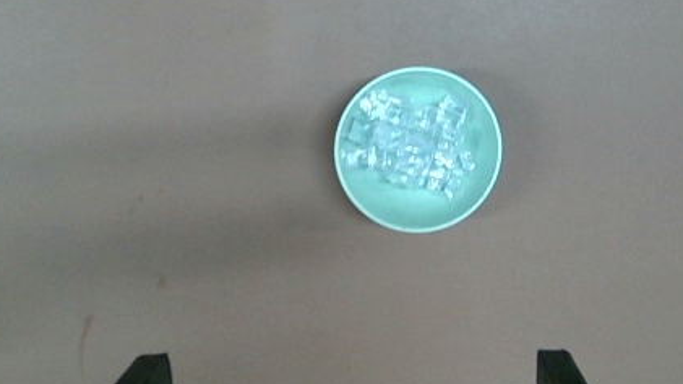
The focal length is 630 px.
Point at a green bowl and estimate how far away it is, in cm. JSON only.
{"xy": [401, 209], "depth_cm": 53.6}
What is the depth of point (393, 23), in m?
0.54
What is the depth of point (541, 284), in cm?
58.1
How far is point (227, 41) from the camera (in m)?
0.54
